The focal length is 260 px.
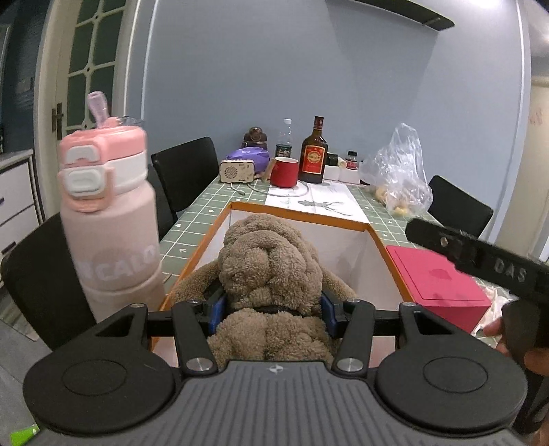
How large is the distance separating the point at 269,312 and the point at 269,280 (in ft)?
0.049

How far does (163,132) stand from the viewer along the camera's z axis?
1.037 metres

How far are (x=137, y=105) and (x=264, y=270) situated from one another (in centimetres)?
121.4

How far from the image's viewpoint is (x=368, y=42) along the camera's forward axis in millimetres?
832

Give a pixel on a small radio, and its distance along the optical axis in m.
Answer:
(238, 171), 0.811 m

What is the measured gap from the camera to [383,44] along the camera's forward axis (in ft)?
2.715

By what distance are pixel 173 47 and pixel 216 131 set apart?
46.3cm

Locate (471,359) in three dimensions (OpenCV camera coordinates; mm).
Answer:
(56, 37, 50)

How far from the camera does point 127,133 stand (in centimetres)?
13.9

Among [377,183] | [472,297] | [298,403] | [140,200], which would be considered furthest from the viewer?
[377,183]

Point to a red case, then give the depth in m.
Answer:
[436, 281], 0.241 m

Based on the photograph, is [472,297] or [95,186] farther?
[472,297]

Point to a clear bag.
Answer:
(398, 172)

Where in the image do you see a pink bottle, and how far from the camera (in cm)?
[110,220], 14.1 cm

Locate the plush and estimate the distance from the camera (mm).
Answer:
[271,274], 121 mm

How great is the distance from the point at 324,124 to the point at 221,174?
51.1cm

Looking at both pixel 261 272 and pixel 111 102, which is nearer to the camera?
pixel 261 272

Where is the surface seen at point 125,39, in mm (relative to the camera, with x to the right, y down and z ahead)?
(-708, -899, 803)

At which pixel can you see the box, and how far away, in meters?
[377,240], 0.319 meters

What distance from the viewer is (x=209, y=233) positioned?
0.928 feet

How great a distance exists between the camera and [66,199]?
124mm

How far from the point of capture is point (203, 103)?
38.57 inches

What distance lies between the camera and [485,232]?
121.4 cm
